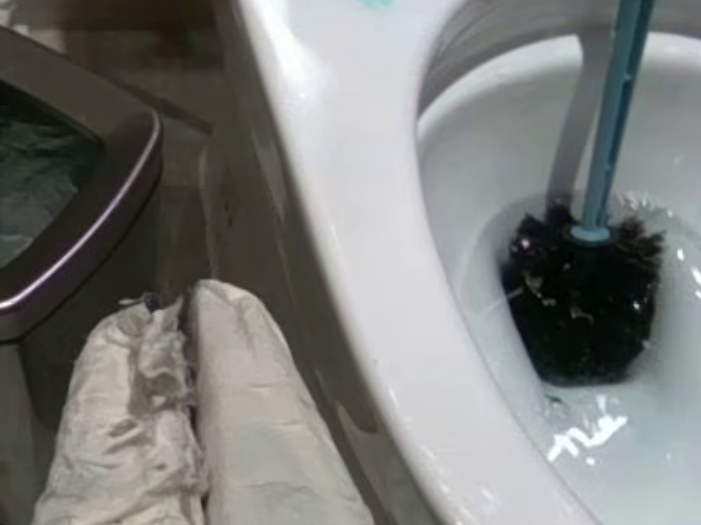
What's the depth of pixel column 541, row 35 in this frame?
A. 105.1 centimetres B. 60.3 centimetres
B
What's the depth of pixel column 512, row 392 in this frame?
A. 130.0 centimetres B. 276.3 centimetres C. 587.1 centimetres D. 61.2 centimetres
D
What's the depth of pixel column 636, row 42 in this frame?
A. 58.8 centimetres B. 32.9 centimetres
A
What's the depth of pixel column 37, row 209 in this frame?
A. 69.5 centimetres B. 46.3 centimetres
A
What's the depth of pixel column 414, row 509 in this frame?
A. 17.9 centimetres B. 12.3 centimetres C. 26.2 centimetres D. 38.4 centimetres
D
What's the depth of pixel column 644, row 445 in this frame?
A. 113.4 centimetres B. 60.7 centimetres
B
